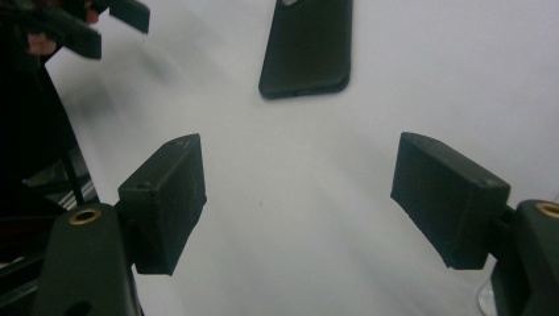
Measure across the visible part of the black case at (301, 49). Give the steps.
Real span ≈ 7.6 cm
Opposite edges: (266, 49), (350, 49)
Span in pixels = 350 - 266 = 84 px
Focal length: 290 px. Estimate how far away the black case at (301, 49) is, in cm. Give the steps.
Distance = focal length · real span / span in pixels = 290 · 7.6 / 84 = 26.2 cm
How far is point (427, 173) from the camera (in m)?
0.086
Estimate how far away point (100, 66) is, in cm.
38.7
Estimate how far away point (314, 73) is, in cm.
23.1
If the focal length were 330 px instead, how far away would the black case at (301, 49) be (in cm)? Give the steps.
Distance = focal length · real span / span in pixels = 330 · 7.6 / 84 = 29.9 cm
